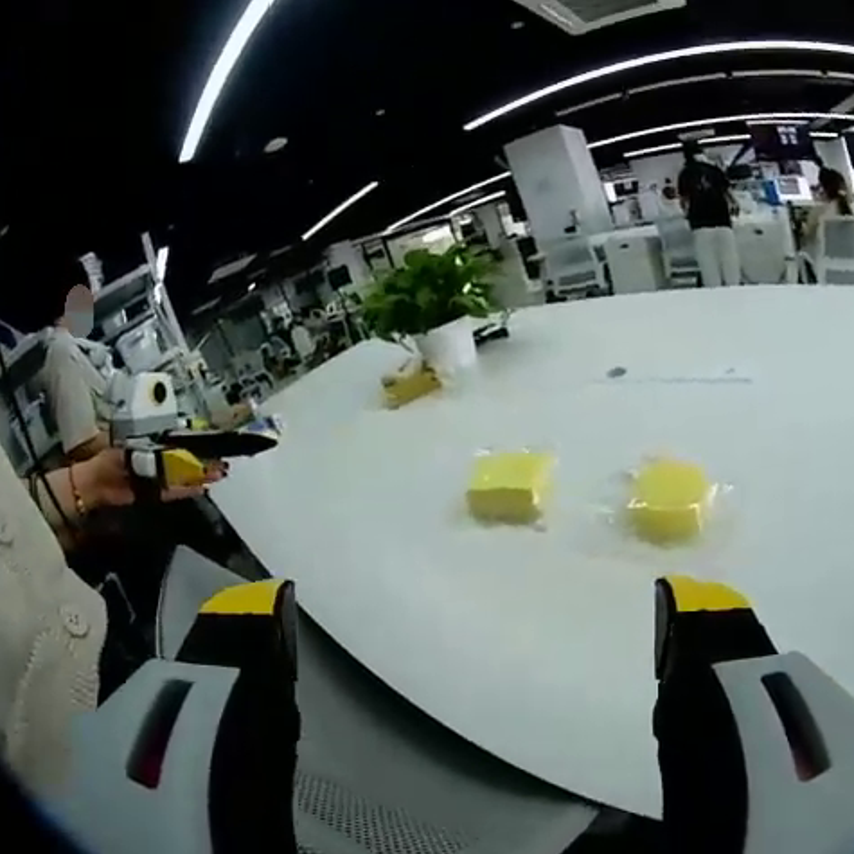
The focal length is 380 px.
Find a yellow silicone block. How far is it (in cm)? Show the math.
Pixel: (509, 479)
Edges: (468, 488), (547, 488)
Apparent size = 547 - 468 = 79 px
Physical size ≈ 9.2 cm
Distance = focal length · physical size / apparent size = 380 · 9.2 / 79 = 44.3 cm
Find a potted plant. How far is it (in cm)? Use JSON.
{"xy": [425, 299], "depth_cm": 78.5}
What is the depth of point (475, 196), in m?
5.136
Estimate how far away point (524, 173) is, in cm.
465.1
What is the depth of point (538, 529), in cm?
39.9
